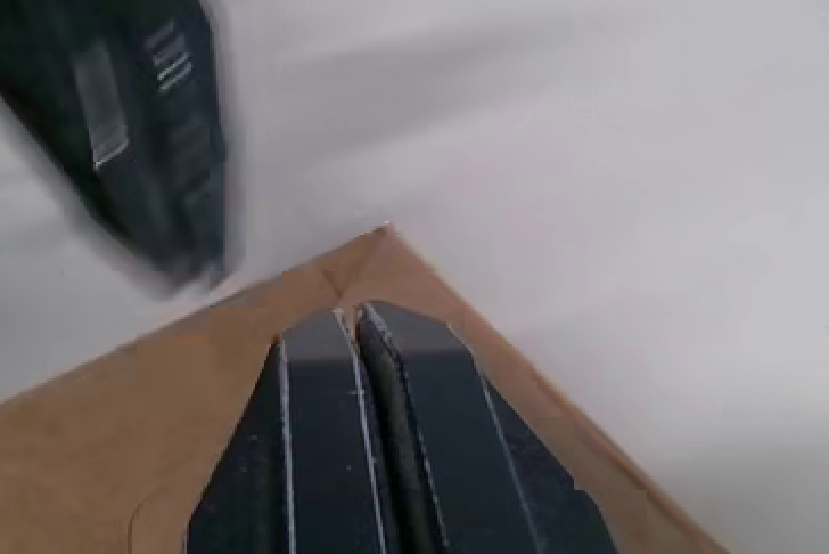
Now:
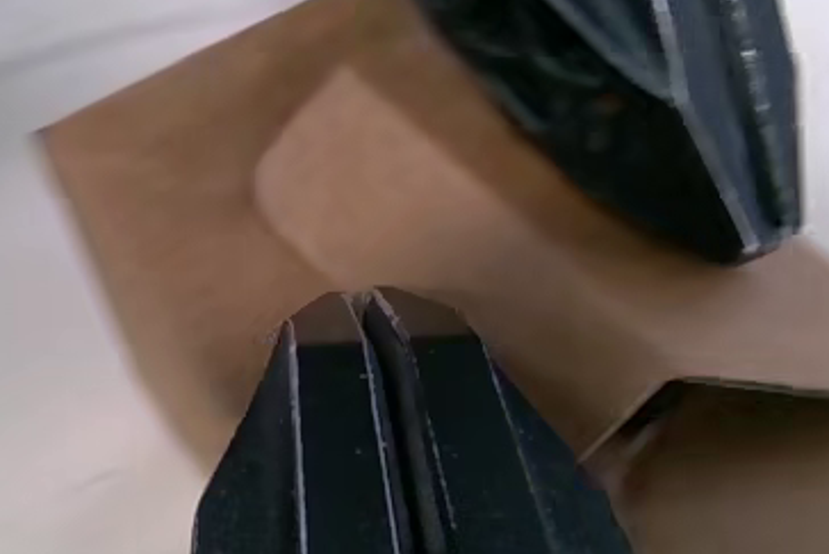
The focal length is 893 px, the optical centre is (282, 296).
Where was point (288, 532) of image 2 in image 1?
on the gripper
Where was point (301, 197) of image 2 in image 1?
hidden
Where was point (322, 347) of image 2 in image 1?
on the gripper
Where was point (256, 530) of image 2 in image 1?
on the gripper
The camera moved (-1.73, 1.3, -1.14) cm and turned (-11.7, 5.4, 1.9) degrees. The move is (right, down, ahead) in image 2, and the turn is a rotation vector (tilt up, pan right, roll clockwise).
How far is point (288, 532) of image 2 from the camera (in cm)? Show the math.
Match in image 1: it moves with the camera, so can't triangulate
Estimated depth ≈ 6.2 cm
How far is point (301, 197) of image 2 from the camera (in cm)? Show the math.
Match in image 1: hidden, so can't triangulate
Estimated depth ≈ 11.6 cm
